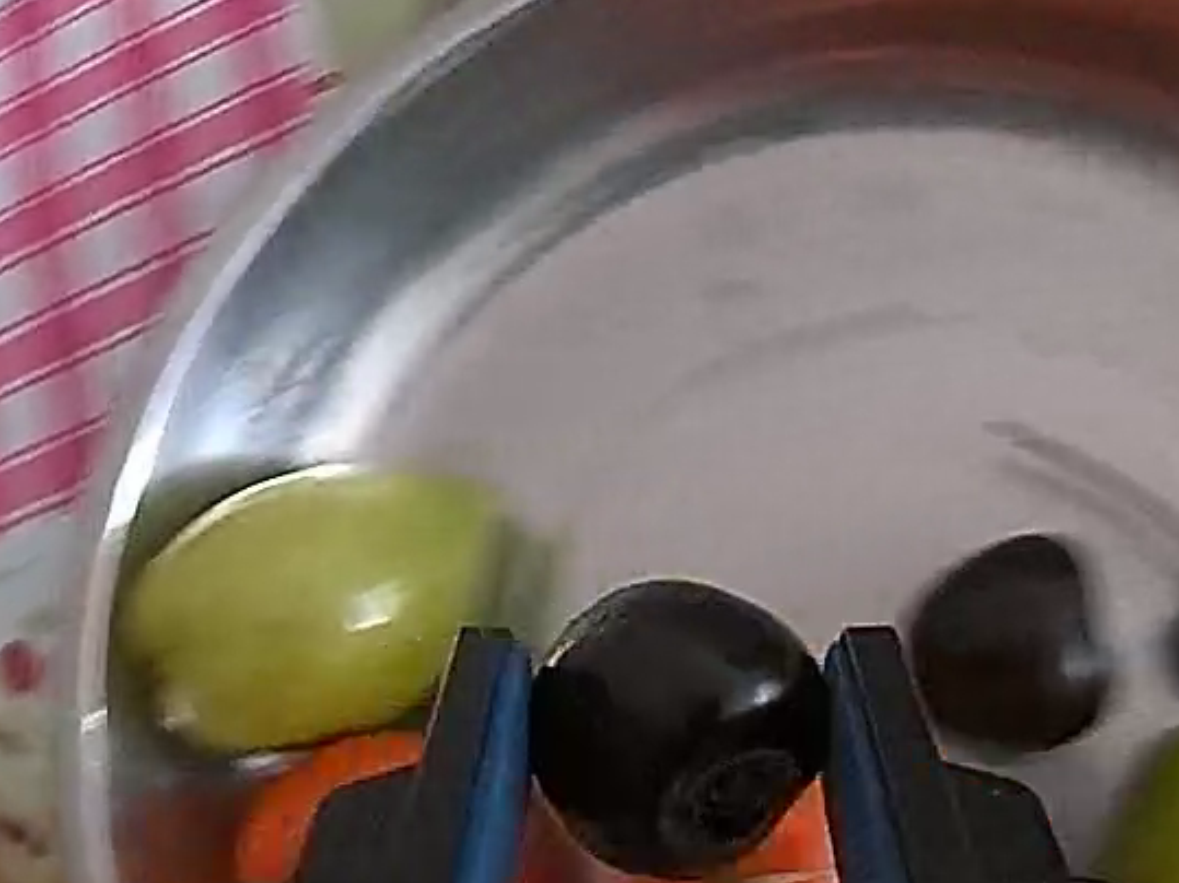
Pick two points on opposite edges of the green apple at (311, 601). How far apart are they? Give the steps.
True span ≈ 3.6 cm
Edges: (277, 475), (347, 733)
Span in pixels = √((347 − 277)² + (733 − 475)²) = 267 px
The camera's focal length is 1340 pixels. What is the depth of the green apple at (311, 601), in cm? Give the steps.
Depth = focal length × true span ÷ span in pixels = 1340 × 3.6 ÷ 267 = 18.1 cm
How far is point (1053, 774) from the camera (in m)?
0.173
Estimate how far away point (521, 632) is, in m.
0.196
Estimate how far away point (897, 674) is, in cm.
10.9
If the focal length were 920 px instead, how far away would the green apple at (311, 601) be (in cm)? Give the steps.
Depth = focal length × true span ÷ span in pixels = 920 × 3.6 ÷ 267 = 12.4 cm
